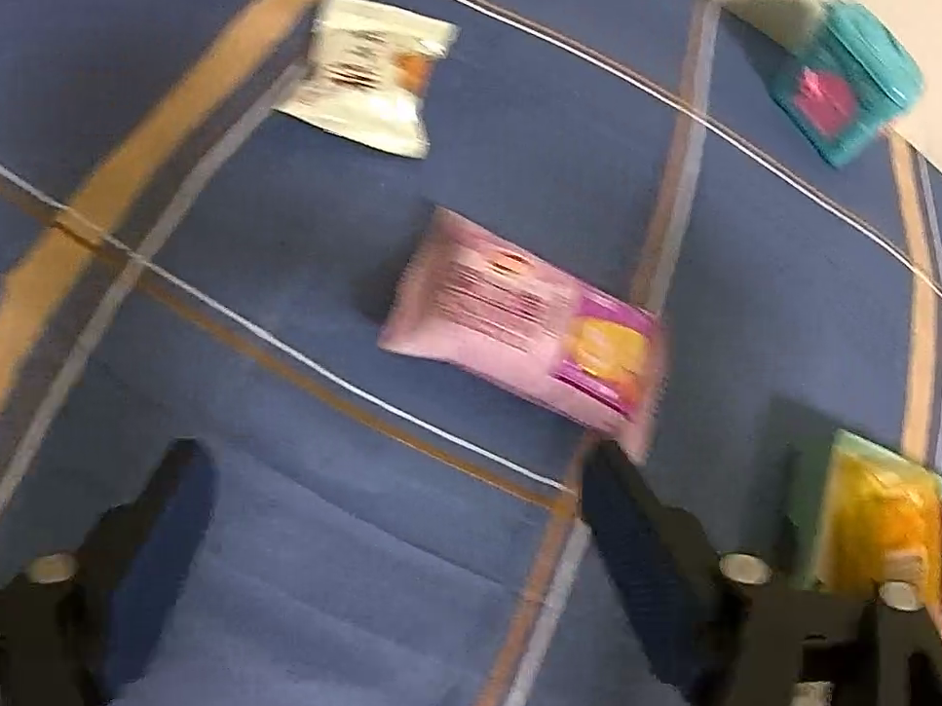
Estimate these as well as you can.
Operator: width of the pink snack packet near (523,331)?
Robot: about 4.9 centimeters
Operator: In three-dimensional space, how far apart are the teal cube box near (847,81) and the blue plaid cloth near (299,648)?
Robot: about 40.8 centimeters
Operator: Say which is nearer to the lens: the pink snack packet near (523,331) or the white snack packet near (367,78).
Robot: the pink snack packet
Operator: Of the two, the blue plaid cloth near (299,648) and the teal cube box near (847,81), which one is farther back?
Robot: the teal cube box
